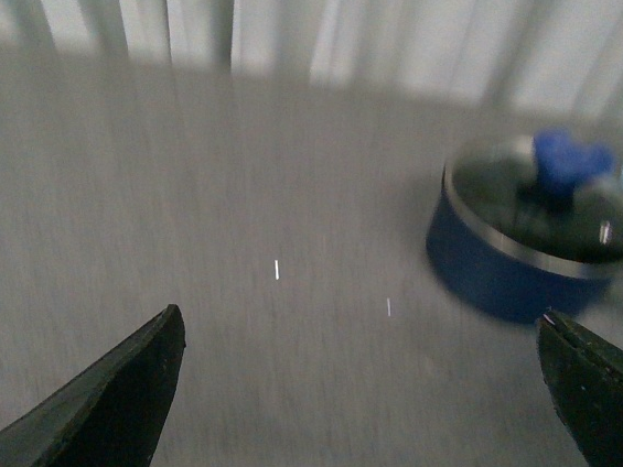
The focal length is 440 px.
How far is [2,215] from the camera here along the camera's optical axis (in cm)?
42.8

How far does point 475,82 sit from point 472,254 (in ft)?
1.446

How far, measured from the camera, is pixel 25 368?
0.313 metres

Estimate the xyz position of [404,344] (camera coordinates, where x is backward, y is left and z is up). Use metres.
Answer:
(-0.350, -0.074, -0.088)

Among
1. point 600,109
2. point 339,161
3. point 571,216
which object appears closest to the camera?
point 571,216

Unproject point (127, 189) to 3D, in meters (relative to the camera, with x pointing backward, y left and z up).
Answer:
(-0.469, 0.196, 0.046)

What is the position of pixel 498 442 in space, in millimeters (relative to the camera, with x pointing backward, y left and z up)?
(-296, -127, -142)

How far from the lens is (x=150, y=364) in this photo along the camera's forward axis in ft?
0.277

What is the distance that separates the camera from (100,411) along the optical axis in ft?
0.230

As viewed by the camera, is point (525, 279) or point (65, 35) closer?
point (525, 279)

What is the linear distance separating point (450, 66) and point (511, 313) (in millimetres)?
446

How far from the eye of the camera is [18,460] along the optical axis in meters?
0.060

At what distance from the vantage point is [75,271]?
1.254ft

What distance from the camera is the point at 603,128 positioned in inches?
25.83

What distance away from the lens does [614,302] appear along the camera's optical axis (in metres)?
0.400

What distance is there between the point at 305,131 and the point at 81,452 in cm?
54.9

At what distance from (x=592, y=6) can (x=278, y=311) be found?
1.930ft

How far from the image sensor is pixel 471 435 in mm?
299

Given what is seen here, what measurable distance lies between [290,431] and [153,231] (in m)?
0.232

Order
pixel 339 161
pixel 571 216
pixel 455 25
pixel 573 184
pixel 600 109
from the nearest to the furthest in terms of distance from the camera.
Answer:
pixel 573 184 → pixel 571 216 → pixel 339 161 → pixel 455 25 → pixel 600 109

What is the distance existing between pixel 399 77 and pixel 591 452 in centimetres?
68.4

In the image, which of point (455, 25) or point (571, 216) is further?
point (455, 25)

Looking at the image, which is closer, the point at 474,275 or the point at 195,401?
the point at 195,401
